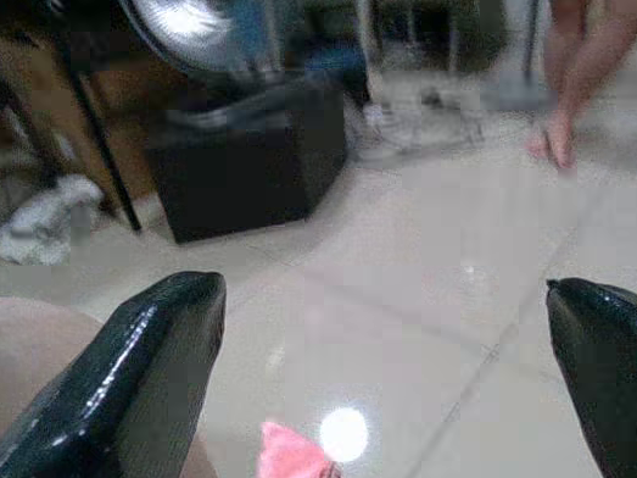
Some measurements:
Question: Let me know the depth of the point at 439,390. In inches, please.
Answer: 34.3 in, roughly.

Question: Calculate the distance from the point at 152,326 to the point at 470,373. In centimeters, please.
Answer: The distance is about 90.0 cm.

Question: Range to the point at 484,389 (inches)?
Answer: Roughly 33.9 in from the viewpoint.

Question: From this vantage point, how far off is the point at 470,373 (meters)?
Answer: Close to 0.889 m.

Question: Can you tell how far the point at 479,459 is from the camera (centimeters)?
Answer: Close to 76.6 cm.

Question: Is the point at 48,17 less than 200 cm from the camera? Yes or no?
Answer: yes

